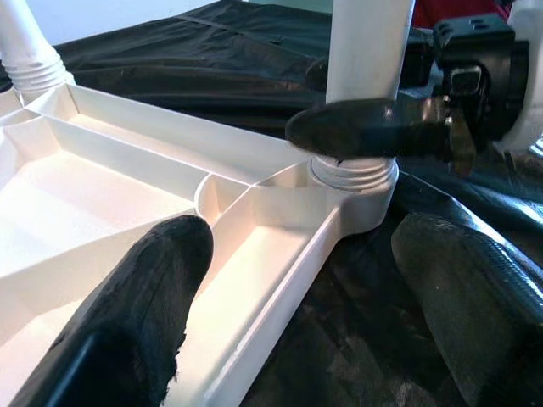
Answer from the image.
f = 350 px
What's the range from the camera to pixel (288, 215) in mm? No need to be exact.
=> Approximately 214 mm.
Estimate depth: pixel (296, 315). (in mm) No need to be exact.
=> Close to 179 mm.
Need depth of pixel (106, 73) from the camera. (in mm) No need to be exact.
=> 427 mm, roughly.
Report the depth value at pixel (296, 357). (in mm) No need to be exact.
=> It's roughly 161 mm from the lens.
Calculate the distance from pixel (296, 357) to pixel (296, 315). (in mm) No need to be exact.
=> Straight line: 23 mm.
I'm trying to tell which is farther from the camera, pixel (120, 142) or pixel (372, 31).
=> Pixel (120, 142), by depth.
